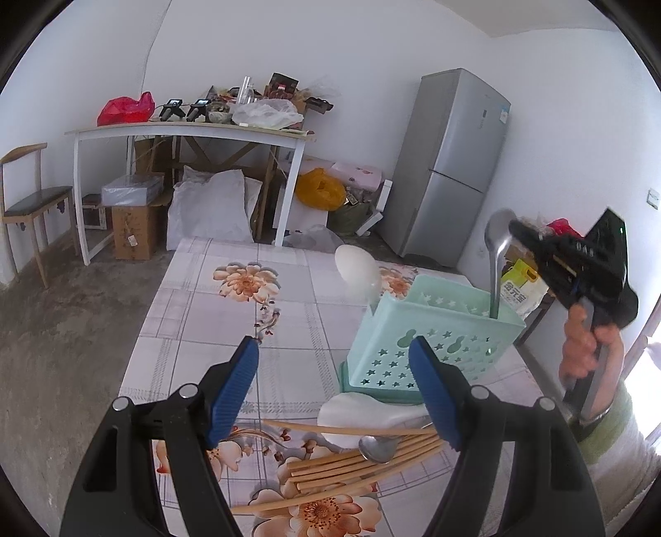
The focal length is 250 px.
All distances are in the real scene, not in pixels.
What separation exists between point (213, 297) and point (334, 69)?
2.130m

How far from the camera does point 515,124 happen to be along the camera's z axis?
1373 millimetres

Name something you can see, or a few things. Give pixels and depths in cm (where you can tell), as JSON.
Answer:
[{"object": "wooden chair", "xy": [29, 203]}, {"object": "white ladle", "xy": [364, 415], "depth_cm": 24.0}, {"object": "floral tablecloth", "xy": [231, 322], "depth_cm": 32.4}, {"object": "small steel spoon", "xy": [378, 448], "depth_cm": 20.3}, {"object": "white spoon", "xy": [358, 271], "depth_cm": 24.5}, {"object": "grey fridge", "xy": [450, 165], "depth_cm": 156.7}]

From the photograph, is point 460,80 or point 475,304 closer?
point 475,304

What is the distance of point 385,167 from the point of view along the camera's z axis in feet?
6.872

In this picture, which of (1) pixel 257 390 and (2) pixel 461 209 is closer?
(1) pixel 257 390

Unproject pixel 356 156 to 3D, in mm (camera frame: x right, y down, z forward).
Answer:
(221, -1050, 2009)

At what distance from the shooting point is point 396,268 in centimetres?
60.5

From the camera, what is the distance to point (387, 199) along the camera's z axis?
7.077 ft

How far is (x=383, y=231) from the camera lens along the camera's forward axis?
2.188 m

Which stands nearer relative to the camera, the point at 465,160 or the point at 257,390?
the point at 257,390

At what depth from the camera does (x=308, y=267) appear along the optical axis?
0.491 m

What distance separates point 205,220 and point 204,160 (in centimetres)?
61.0

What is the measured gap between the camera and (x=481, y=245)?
1.841 metres

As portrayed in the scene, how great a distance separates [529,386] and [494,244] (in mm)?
331

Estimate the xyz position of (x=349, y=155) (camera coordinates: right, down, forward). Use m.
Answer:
(0.159, -1.053, 1.994)

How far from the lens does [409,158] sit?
1.869 m

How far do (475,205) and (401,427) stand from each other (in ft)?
6.643
